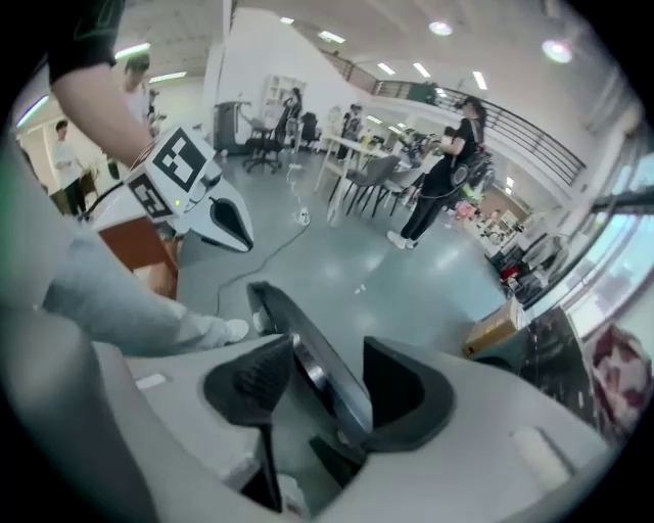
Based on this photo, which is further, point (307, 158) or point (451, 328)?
point (307, 158)

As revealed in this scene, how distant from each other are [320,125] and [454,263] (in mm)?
4441

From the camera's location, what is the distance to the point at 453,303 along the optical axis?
122.9cm

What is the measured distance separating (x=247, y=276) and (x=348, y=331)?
28.51 inches

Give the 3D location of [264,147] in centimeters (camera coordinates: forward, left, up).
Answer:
(199.4, 101.7, 177.4)

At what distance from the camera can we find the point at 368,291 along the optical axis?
1.081 metres

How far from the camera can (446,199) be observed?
118.0 cm

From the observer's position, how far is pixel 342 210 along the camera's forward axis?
5.902 feet

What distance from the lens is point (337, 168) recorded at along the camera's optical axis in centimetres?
151.5

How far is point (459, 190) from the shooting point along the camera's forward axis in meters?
1.027

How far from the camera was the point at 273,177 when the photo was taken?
2.098 metres

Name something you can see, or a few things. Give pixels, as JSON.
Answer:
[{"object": "door", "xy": [274, 307]}]

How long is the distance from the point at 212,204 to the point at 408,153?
321.2cm

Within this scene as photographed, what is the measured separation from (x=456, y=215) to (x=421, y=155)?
3.134 meters

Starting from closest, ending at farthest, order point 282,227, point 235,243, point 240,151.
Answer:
1. point 235,243
2. point 282,227
3. point 240,151

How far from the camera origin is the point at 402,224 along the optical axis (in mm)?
2037

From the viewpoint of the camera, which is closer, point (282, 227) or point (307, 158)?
point (282, 227)

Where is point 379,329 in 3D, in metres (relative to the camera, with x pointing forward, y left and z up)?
(0.896, -0.318, -0.434)
